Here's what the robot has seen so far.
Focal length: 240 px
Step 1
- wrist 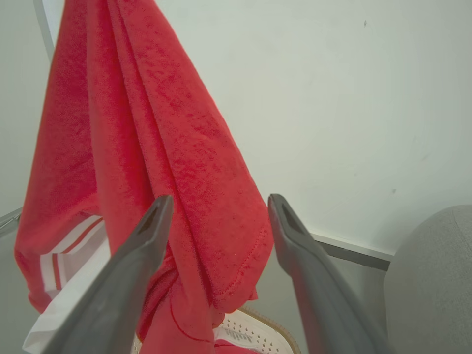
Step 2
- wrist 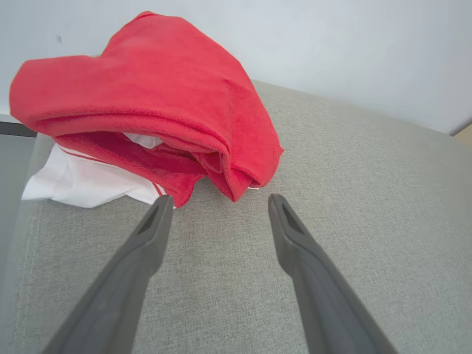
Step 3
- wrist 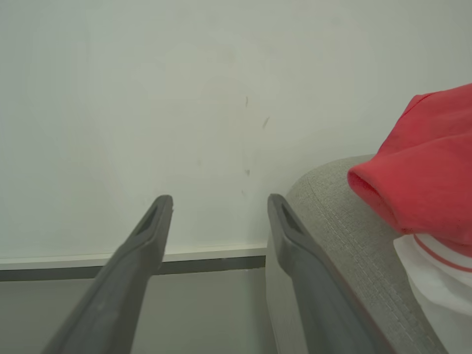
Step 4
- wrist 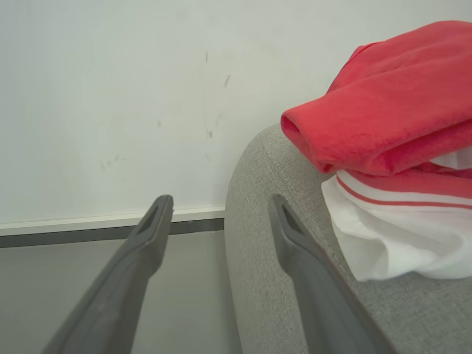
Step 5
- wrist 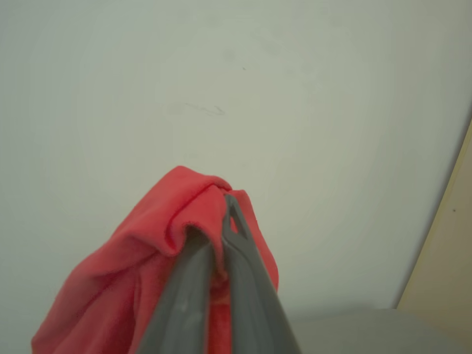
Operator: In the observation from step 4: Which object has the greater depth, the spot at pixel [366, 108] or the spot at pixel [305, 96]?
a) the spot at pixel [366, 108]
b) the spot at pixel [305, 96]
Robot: b) the spot at pixel [305, 96]
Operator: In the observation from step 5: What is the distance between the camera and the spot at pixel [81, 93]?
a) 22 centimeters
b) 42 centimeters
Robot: b) 42 centimeters
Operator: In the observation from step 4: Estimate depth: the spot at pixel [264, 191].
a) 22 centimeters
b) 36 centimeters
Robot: a) 22 centimeters
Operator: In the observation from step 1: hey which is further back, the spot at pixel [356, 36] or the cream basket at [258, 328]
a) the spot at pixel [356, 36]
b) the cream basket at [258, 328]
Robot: a) the spot at pixel [356, 36]
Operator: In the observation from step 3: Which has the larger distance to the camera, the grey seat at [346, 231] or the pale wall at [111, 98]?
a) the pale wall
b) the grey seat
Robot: a) the pale wall
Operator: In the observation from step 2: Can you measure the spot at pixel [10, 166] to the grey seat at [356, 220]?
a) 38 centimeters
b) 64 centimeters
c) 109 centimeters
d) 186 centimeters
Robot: b) 64 centimeters
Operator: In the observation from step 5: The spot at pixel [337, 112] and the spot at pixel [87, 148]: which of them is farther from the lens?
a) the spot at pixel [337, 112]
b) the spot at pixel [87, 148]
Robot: a) the spot at pixel [337, 112]
